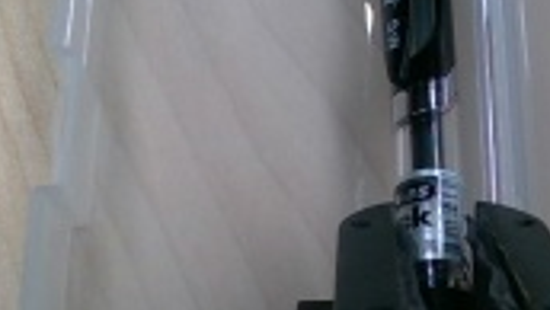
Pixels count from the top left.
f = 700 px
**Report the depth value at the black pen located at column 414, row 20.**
~0.095 metres

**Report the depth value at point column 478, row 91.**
~0.139 metres

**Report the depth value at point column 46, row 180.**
~0.125 metres

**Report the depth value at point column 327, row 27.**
~0.140 metres

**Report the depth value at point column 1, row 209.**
~0.123 metres

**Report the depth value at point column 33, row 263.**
~0.120 metres

